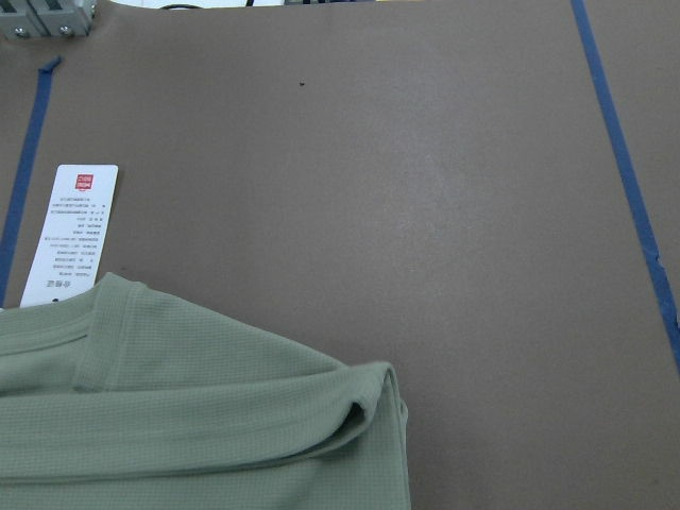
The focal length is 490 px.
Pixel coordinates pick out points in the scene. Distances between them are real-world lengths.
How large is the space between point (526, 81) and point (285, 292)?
0.232 metres

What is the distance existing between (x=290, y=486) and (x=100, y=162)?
237 mm

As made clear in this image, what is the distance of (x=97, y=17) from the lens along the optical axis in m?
0.369

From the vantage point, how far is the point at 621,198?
0.319 meters

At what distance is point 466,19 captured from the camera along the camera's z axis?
0.378m

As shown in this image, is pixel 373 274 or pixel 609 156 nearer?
pixel 373 274

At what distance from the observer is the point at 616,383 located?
274 millimetres

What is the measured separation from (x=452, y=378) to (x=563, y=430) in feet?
0.210

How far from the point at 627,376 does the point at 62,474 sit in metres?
0.308

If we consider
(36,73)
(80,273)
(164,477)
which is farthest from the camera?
(36,73)

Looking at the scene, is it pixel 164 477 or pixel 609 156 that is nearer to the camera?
pixel 164 477

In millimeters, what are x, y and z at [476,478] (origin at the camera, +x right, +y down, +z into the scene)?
(70, 117, 255)

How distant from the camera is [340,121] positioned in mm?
341

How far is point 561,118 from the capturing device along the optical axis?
1.125 feet

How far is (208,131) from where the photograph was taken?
338 mm

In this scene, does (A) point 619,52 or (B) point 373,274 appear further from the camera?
(A) point 619,52

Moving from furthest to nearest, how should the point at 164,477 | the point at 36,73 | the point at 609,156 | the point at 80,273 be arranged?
the point at 36,73
the point at 609,156
the point at 80,273
the point at 164,477

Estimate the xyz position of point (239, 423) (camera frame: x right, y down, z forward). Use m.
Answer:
(-0.054, 0.091, 0.263)

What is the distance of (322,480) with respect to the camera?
0.249 metres

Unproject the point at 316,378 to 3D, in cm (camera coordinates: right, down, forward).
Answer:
(-1.4, 6.9, 27.0)

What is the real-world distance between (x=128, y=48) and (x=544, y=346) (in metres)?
0.354

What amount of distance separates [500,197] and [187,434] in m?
0.235

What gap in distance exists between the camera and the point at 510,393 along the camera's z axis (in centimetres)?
27.2
